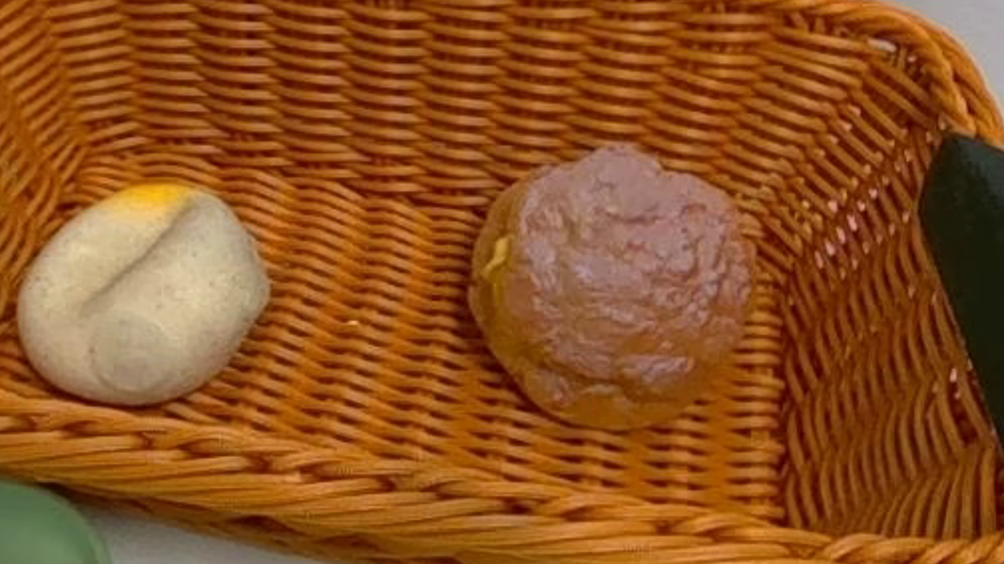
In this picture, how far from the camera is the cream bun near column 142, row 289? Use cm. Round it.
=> 34 centimeters
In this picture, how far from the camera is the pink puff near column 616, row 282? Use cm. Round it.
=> 33 centimeters
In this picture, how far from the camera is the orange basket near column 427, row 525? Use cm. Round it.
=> 26 centimeters
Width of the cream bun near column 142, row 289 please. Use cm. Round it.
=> 7 centimeters
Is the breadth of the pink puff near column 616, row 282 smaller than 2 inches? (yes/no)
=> No
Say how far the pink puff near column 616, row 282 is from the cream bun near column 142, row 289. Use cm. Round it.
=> 12 centimeters
